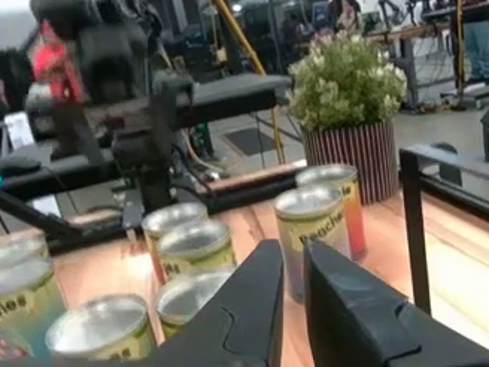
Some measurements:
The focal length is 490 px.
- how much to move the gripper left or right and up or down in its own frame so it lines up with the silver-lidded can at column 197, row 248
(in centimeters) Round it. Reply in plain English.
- The alignment correction needed for the silver-lidded can at column 197, row 248 in gripper coordinates is 6 cm left and 14 cm down.
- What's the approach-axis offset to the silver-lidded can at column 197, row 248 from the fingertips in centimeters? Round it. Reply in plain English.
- Along the gripper's pointing direction, the silver-lidded can at column 197, row 248 lies ahead of the fingertips by 26 cm.
